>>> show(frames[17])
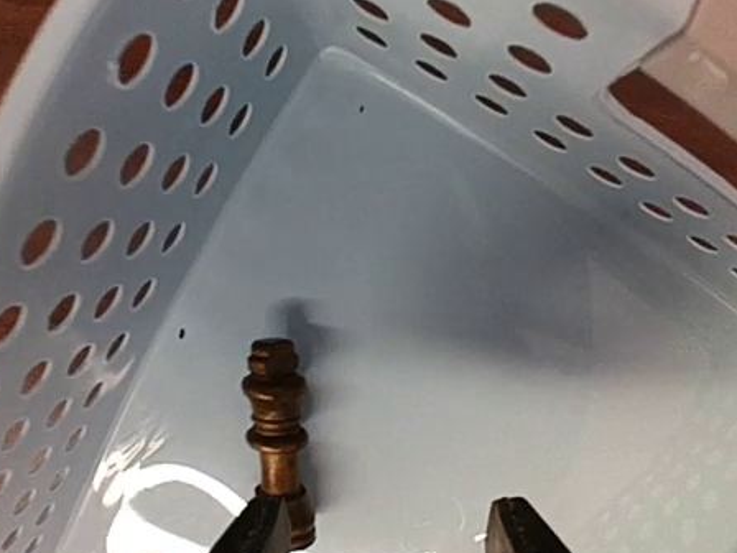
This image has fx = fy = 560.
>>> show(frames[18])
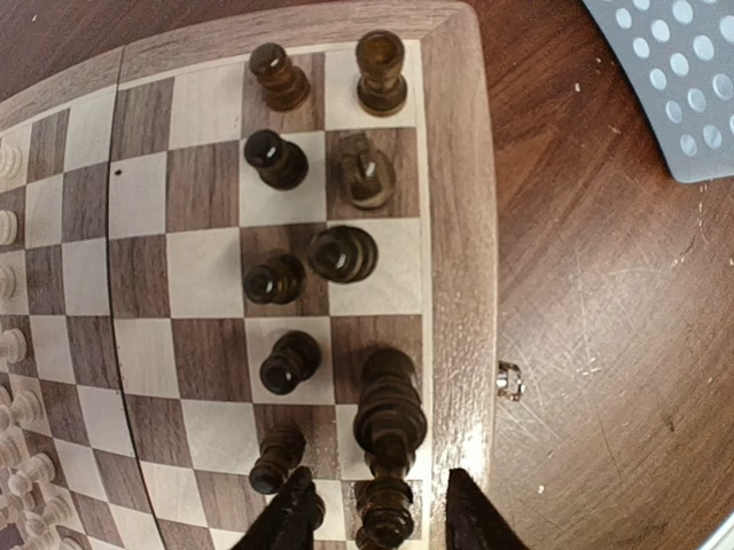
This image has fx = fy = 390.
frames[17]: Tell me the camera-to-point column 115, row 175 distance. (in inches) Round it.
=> 3
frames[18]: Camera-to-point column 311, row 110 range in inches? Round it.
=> 5
